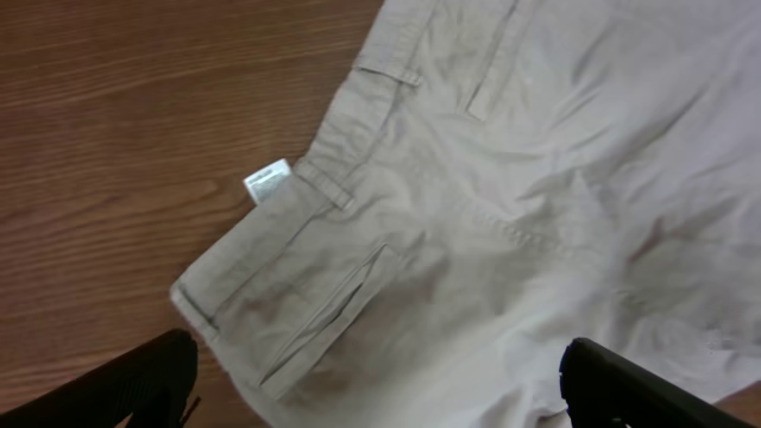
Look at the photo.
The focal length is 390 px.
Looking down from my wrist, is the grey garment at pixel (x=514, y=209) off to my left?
nope
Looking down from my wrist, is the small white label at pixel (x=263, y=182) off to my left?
yep
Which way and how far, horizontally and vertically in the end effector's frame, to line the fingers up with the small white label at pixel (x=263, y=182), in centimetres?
left: 9.6 centimetres, down: 4.2 centimetres
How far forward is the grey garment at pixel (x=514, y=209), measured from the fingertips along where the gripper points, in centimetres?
roughly 22.1 centimetres
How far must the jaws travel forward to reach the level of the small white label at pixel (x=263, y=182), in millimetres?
roughly 222 millimetres
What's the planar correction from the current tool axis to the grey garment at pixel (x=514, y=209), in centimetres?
right: 11.1 centimetres, down: 6.6 centimetres
